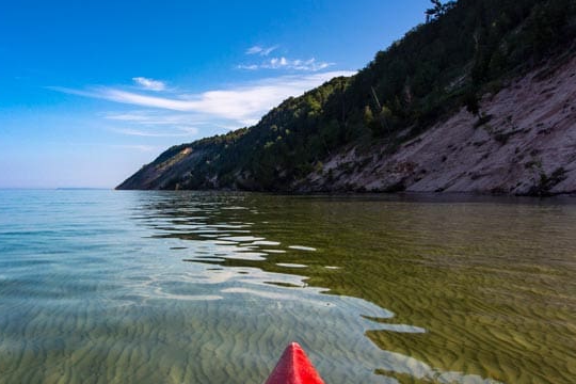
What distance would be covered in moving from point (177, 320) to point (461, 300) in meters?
4.77

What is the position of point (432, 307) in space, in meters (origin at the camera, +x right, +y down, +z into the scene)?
(2.21, 1.93, 8.28)

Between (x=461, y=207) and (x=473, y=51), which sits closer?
(x=461, y=207)

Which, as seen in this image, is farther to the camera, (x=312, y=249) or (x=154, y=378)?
(x=312, y=249)

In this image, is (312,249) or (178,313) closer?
(178,313)

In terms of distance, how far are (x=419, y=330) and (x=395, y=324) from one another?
1.23ft

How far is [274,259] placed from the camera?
44.1 feet

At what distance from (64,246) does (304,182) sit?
2565 inches

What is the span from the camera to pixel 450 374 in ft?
18.5

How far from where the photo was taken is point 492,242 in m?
15.5

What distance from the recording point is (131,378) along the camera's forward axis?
203 inches

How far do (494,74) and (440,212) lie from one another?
39.3 metres

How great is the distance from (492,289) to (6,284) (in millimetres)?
9694

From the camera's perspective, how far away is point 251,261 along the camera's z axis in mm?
13068

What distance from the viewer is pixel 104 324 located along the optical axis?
6.96 metres

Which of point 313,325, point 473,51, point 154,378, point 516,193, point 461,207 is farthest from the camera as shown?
point 473,51

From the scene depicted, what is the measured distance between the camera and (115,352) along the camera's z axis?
19.3ft

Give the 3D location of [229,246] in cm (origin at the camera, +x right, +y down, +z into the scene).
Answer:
(-213, 195, 1627)

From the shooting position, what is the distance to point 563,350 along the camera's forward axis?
6.31 meters

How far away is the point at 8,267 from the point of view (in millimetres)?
11618

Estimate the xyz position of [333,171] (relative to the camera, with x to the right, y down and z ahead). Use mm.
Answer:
(5737, -2599, 75689)

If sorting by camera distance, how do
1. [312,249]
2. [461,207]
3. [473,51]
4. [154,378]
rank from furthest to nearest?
1. [473,51]
2. [461,207]
3. [312,249]
4. [154,378]

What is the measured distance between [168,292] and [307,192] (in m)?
66.7
